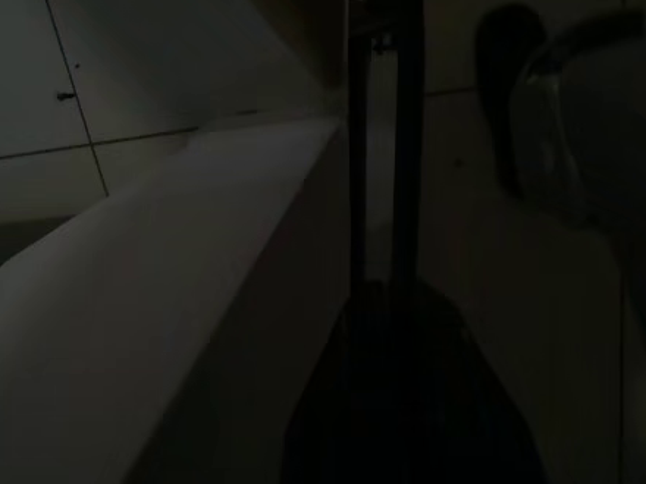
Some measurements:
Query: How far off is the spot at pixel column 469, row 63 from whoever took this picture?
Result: The spot at pixel column 469, row 63 is at a depth of 56.9 centimetres.
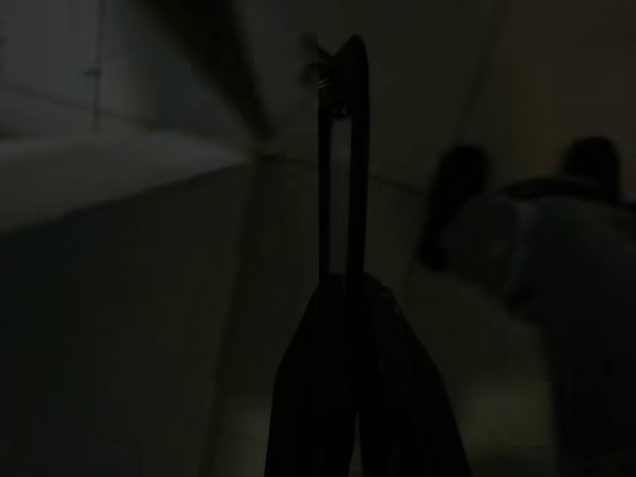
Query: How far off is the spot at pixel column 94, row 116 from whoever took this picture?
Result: The spot at pixel column 94, row 116 is at a depth of 62.2 centimetres.
